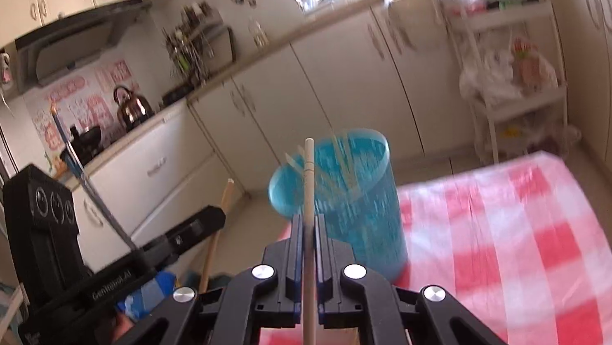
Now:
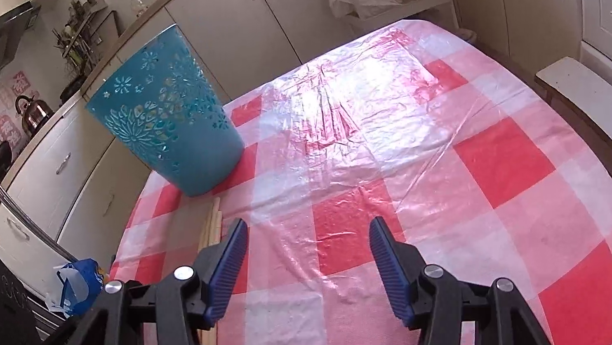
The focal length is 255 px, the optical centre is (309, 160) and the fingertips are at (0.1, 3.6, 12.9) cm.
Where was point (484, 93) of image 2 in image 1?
[588, 268]
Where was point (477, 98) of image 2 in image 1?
[582, 273]
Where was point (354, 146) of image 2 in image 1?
[493, 296]
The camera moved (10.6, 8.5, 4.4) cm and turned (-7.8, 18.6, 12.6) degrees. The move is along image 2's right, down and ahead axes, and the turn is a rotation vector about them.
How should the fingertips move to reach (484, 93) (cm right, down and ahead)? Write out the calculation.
In image 1: (588, 268)
Lens distortion: too large to triangulate
Depth ≈ 17.0 cm
Right of the camera ≈ 14.7 cm
Down from the camera ≈ -5.6 cm
From the fingertips = (right, down, depth) − fingertips = (14.7, -5.6, 17.0) − (0.1, 3.6, 12.9) = (14.6, -9.2, 4.1) cm
If I closed now, would that point be between the fingertips? no
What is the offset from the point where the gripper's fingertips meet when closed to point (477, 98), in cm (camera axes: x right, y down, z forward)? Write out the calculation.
In image 1: (582, 273)
Lens distortion: too large to triangulate
Depth ≈ 17.0 cm
Right of the camera ≈ 13.8 cm
Down from the camera ≈ -5.1 cm
From the fingertips = (right, down, depth) − fingertips = (13.8, -5.1, 17.0) − (0.1, 3.6, 12.9) = (13.7, -8.7, 4.1) cm
If I closed now, would that point be between the fingertips? no
